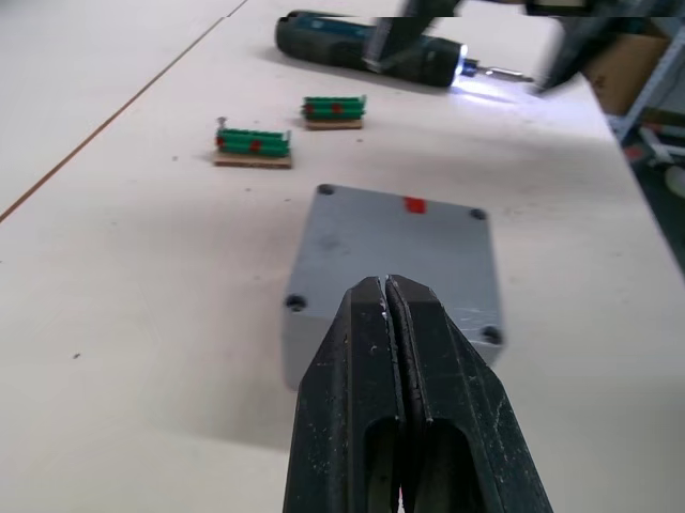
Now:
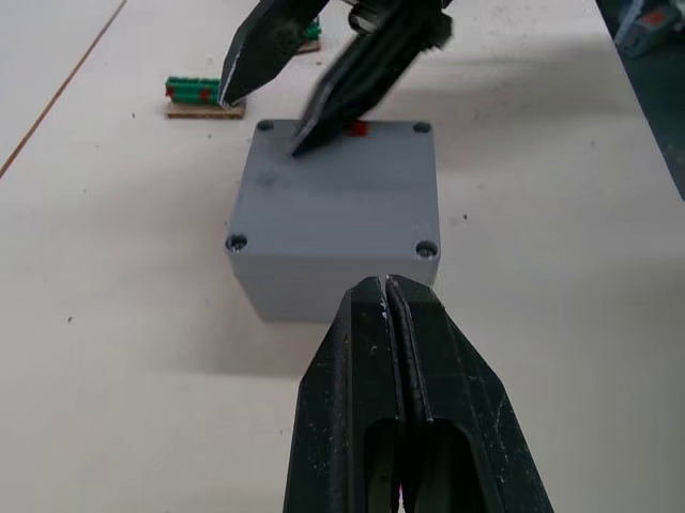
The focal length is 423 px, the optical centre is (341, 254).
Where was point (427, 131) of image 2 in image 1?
[483, 219]
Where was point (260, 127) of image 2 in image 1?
[322, 190]
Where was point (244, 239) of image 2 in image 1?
[302, 301]
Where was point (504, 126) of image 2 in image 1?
[536, 225]
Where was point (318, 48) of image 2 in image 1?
[360, 127]
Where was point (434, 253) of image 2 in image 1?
[497, 342]
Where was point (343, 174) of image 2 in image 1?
[405, 248]
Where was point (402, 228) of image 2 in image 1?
[467, 311]
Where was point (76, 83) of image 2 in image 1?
[122, 120]
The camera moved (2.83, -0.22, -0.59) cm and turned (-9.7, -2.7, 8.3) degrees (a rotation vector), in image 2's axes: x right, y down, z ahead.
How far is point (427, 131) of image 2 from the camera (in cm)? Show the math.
In image 1: (483, 219)
Lens distortion: small
With the camera's turn undone = (483, 219) rotated by (9.7, 2.7, -8.3) degrees = (498, 121)
Parallax in x = 498 - 427 = 71 px
Pixels from centre = 498 - 341 = 157 px
Depth = (focal length * move right - pixels from centre * move ahead) / parallax = (423 * 2.83 - 157 * (-0.59)) / 71 = (1197.09 - (-92.63)) / 71 = 1289.72 / 71 = 18.2 cm
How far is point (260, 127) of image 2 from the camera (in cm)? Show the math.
In image 1: (322, 190)
Lens distortion: small
With the camera's turn undone = (322, 190) rotated by (9.7, 2.7, -8.3) degrees = (327, 117)
Parallax in x = 327 - 260 = 67 px
Pixels from centre = 327 - 341 = -14 px
Depth = (focal length * move right - pixels from centre * move ahead) / parallax = (423 * 2.83 - (-14) * (-0.59)) / 67 = (1197.09 - 8.26) / 67 = 1188.83 / 67 = 17.7 cm
